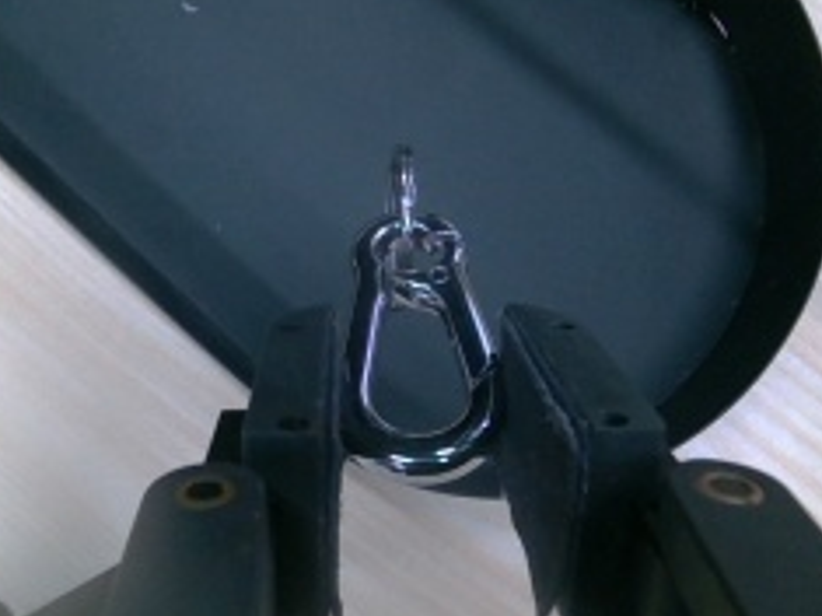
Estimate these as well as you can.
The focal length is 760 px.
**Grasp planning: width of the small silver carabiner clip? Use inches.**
approximately 0.8 inches

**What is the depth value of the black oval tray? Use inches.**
approximately 7.9 inches

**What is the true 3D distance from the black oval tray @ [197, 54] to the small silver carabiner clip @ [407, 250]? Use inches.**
approximately 4.4 inches

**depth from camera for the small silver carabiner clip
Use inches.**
approximately 4.8 inches

